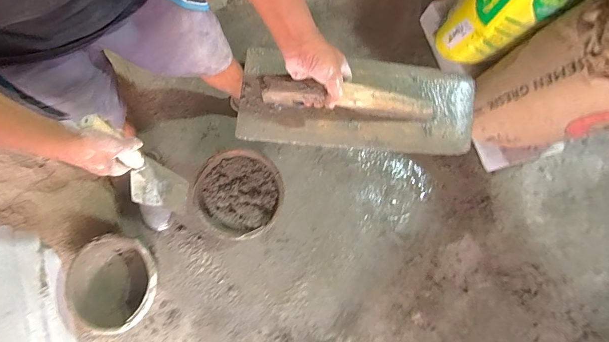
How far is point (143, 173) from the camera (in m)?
0.570
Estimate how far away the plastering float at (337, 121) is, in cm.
55.3
